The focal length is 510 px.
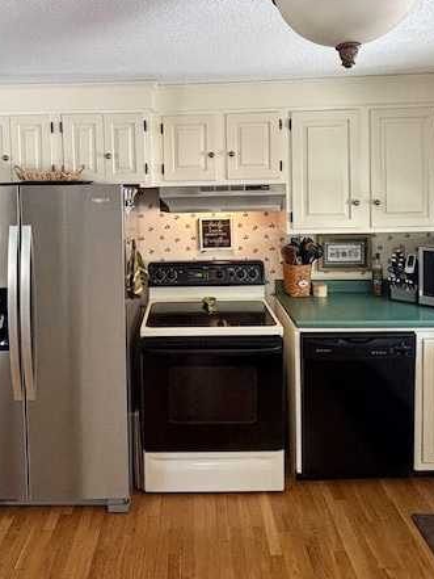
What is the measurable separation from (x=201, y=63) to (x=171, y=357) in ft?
5.03

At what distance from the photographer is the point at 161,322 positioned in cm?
291

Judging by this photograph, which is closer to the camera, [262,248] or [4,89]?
[4,89]

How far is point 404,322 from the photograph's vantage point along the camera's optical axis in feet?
9.33

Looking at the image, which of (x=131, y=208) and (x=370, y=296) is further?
(x=370, y=296)

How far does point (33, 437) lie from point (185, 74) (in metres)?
2.09

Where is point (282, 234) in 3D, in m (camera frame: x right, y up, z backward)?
(0.43, 0.39, -3.45)

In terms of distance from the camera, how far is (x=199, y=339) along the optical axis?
2767mm

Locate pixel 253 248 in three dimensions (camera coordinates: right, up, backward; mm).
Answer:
(239, 298, -3452)

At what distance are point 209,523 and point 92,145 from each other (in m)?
2.08

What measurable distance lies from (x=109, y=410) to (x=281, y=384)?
2.96ft

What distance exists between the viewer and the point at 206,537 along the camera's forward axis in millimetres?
2670

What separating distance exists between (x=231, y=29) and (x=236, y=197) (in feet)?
4.00

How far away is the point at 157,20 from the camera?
1.67m

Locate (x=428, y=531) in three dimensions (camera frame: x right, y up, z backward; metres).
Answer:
(0.97, -1.09, -2.73)

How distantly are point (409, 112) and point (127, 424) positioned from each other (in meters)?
2.39

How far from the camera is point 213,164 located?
3028 millimetres

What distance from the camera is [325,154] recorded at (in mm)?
3062

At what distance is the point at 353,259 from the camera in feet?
11.4

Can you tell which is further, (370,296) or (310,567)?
(370,296)

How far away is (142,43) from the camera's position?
6.44ft
